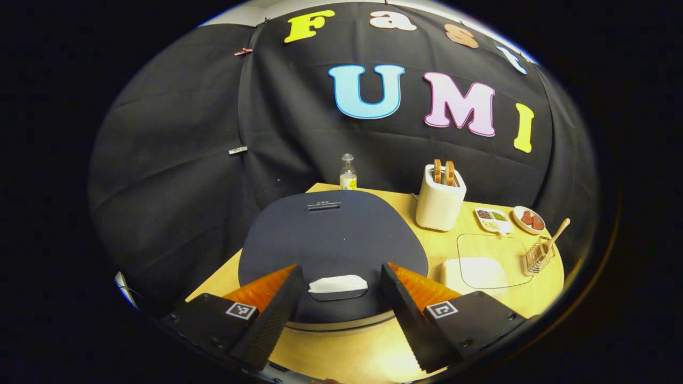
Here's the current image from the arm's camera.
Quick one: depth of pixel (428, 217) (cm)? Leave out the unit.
45
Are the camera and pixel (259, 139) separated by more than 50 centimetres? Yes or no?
Yes
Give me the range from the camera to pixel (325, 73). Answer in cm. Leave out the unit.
57
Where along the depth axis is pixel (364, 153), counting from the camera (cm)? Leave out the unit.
71
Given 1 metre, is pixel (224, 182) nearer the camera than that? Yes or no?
Yes
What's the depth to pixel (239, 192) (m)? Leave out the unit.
0.79
